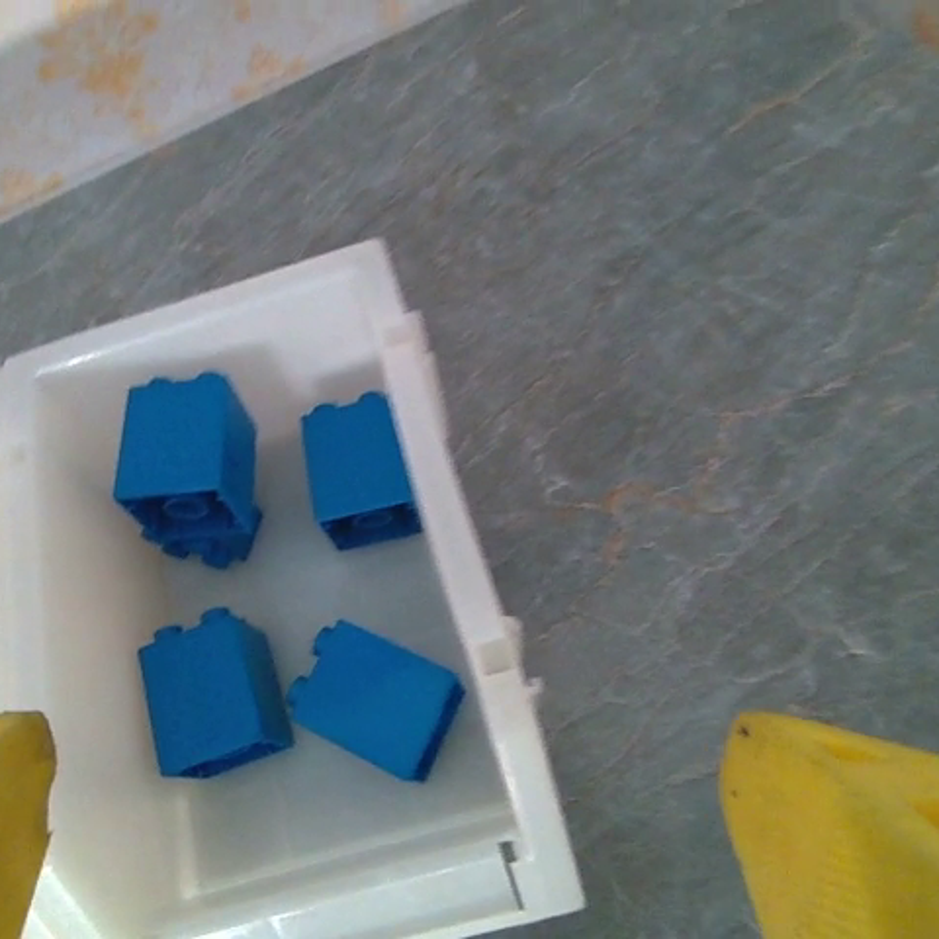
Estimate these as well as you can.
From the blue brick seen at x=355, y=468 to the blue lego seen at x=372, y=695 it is 7 cm.
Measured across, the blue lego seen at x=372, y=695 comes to 4 cm.
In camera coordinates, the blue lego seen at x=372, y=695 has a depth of 21 cm.
